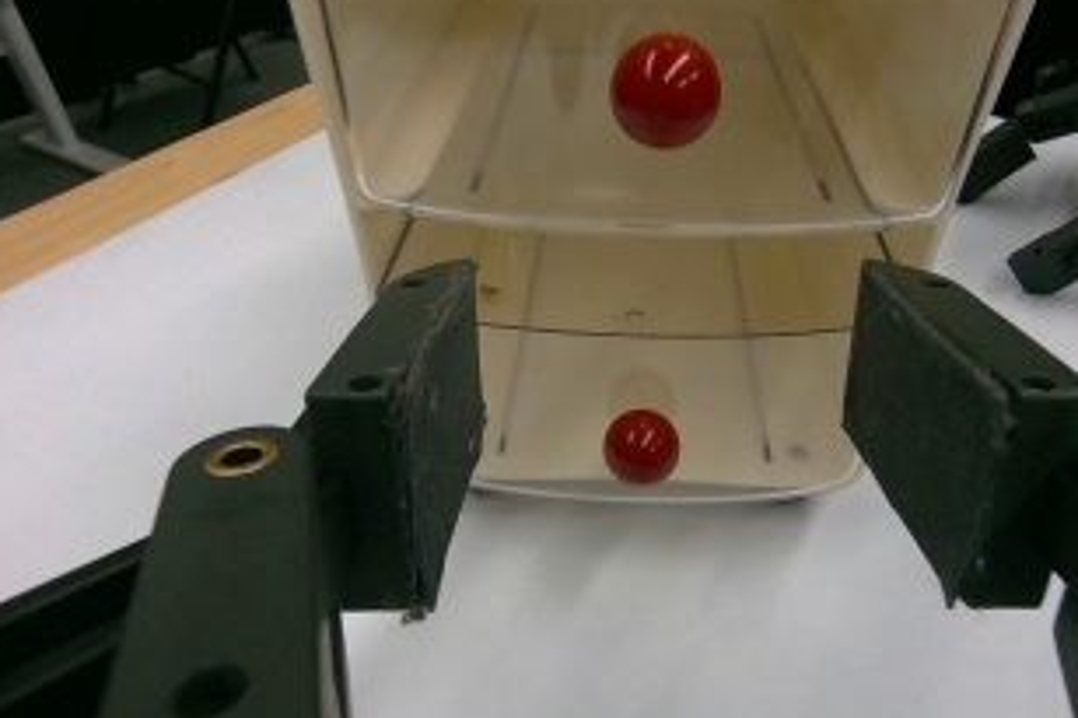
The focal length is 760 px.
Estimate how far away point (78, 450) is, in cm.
24.1
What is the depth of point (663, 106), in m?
0.118
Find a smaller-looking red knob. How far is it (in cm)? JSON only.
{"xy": [642, 446], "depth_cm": 16.8}
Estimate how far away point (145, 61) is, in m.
2.080
